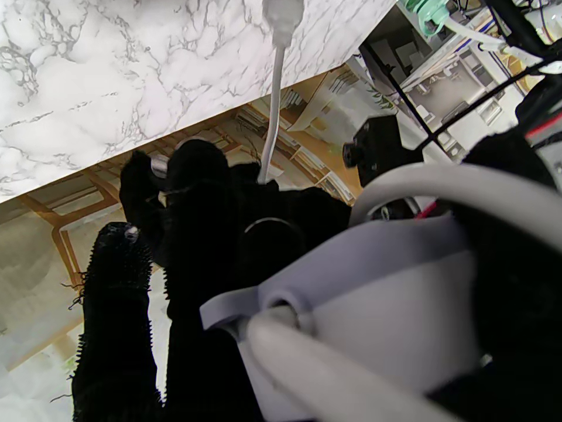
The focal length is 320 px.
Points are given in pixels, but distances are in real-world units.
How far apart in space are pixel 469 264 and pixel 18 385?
2.200 feet

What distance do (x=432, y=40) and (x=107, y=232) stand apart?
2491 mm

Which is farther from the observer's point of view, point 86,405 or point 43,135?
point 43,135

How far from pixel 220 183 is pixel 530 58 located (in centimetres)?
91.8

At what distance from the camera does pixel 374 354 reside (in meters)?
0.061

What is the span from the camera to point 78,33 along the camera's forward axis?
271 millimetres

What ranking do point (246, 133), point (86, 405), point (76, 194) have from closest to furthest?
point (86, 405) < point (76, 194) < point (246, 133)

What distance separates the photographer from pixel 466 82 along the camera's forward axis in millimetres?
2947

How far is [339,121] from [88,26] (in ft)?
3.536

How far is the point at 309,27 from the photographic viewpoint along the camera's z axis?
541mm

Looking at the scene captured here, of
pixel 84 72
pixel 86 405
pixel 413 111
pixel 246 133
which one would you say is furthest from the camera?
pixel 413 111

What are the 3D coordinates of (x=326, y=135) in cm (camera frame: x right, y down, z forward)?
(17.5, -28.5, 121.9)

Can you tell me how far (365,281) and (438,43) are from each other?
8.168ft

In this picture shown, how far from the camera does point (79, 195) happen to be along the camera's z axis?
27.15 inches

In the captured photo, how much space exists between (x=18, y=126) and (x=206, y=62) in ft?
0.759

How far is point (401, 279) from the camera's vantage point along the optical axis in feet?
0.203

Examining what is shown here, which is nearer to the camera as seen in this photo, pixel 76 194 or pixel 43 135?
pixel 43 135

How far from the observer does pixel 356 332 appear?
63 mm

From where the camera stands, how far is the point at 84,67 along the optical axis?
306 mm

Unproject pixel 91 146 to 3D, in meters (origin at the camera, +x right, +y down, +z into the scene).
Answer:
(-0.251, -0.085, 0.426)

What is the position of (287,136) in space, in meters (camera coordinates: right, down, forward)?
(0.023, -0.245, 1.067)

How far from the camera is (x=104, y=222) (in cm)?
67.2
